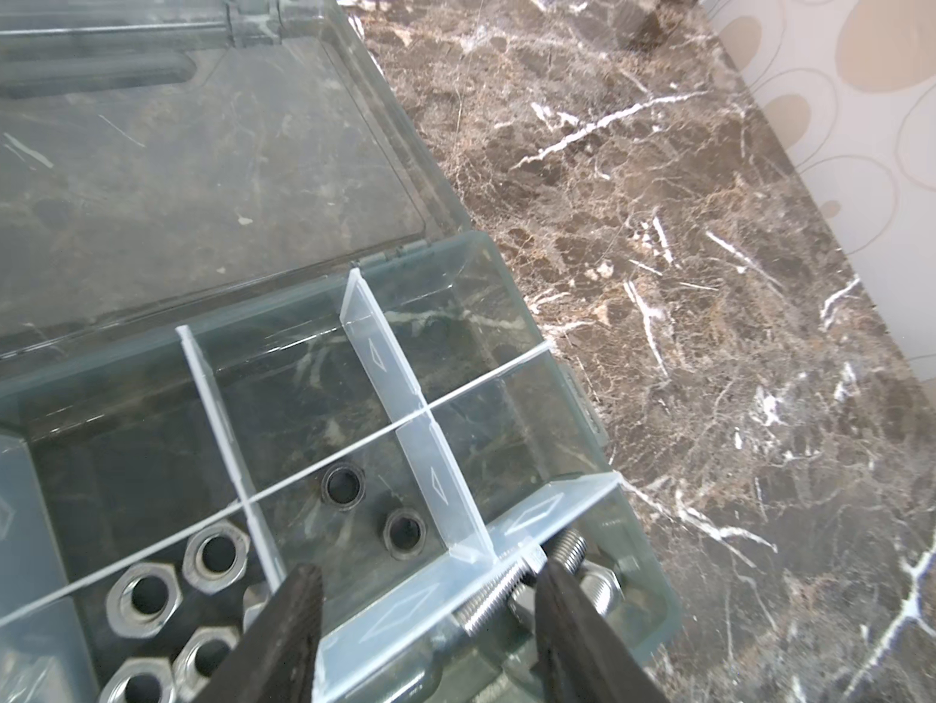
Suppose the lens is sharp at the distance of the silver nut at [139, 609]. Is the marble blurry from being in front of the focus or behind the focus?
behind the focus
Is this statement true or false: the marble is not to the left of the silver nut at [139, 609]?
true
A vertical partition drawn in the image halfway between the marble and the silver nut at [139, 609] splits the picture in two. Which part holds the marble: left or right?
right
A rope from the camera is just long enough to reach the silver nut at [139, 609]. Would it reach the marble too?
no
